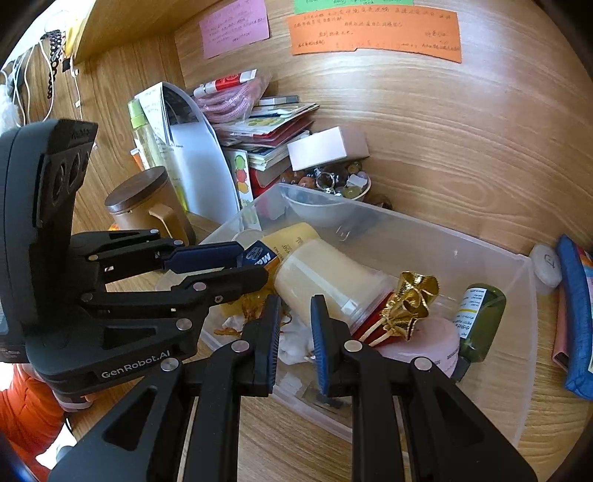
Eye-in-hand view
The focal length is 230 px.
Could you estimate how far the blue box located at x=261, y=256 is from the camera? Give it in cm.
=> about 15.7 cm
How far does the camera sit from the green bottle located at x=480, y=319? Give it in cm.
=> about 11.4 cm
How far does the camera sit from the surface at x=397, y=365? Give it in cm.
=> about 6.8 cm
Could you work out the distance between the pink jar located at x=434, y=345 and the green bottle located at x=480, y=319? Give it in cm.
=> about 5.7 cm
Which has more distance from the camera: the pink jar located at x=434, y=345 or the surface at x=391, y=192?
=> the surface at x=391, y=192
